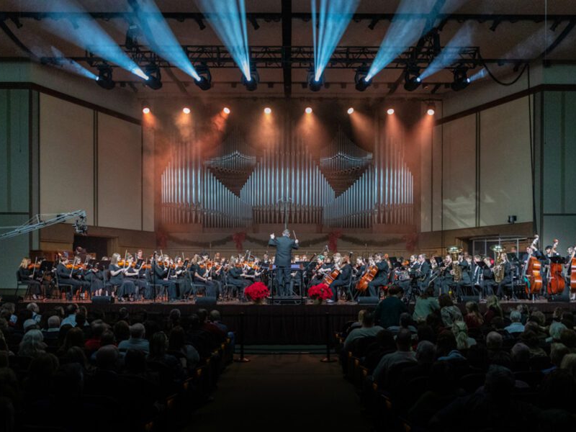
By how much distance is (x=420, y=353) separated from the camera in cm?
452

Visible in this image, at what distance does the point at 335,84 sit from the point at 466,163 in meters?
4.62

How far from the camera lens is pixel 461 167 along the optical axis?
60.3 ft

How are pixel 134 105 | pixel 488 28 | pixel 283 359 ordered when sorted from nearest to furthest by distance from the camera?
1. pixel 283 359
2. pixel 488 28
3. pixel 134 105

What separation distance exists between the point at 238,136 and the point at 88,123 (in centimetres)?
479

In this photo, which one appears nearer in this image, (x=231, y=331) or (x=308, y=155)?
(x=231, y=331)

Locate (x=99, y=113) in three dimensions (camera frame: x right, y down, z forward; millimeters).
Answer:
(-5525, -3011, 17811)

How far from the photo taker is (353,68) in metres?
15.1

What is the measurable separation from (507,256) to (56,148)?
1172 cm

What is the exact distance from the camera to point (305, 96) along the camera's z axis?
19774 millimetres

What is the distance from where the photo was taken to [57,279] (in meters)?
13.4

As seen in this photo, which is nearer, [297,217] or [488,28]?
[488,28]

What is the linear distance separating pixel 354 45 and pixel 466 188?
5779mm

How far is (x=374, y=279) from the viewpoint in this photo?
43.7ft

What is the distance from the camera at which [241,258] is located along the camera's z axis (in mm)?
15987

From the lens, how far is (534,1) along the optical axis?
12498mm

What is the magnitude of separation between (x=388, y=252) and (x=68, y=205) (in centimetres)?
972

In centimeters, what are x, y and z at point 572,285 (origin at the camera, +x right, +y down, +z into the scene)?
(597, 146, 1288)

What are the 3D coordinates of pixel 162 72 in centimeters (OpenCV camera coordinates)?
(-355, -406, 1716)

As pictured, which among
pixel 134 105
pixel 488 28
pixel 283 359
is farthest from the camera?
pixel 134 105

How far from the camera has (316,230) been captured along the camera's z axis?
19528 millimetres

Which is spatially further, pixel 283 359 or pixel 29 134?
pixel 29 134

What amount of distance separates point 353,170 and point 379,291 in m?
6.23
